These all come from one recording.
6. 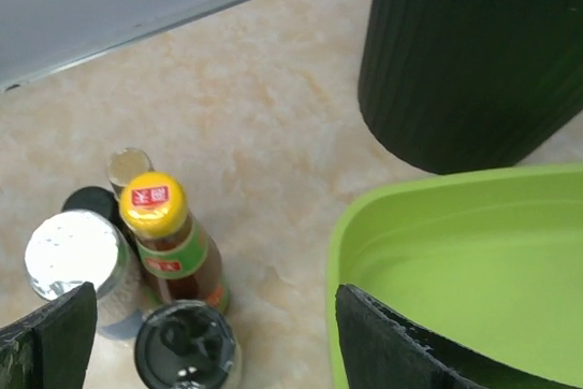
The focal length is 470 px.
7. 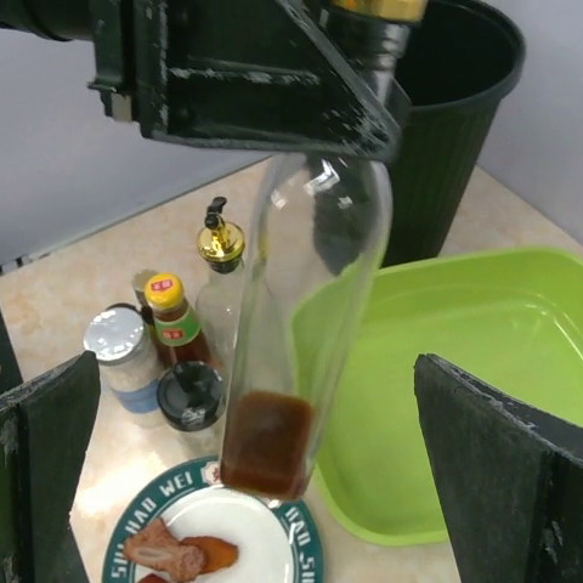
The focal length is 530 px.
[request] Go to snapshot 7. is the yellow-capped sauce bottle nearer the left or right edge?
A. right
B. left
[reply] B
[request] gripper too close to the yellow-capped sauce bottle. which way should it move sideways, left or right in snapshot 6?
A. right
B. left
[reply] A
